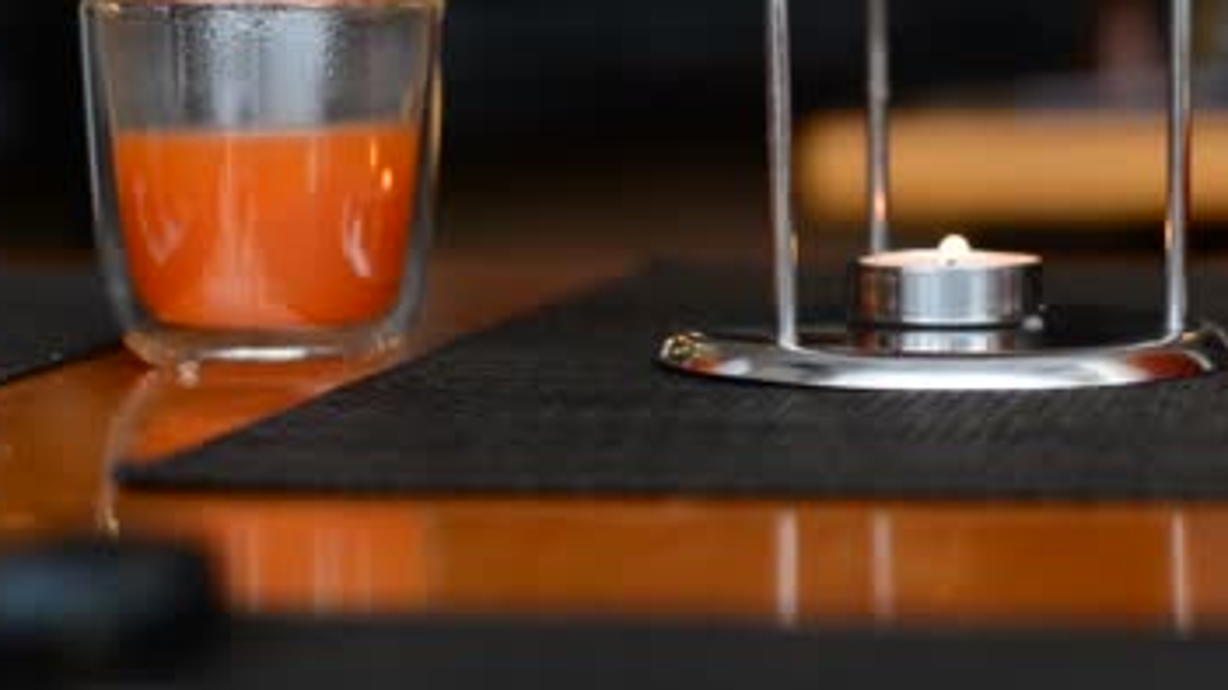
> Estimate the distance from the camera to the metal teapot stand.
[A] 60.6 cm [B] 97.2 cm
B
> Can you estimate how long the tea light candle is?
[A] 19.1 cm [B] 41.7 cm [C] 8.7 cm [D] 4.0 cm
D
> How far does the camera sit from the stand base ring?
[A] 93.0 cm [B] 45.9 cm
A
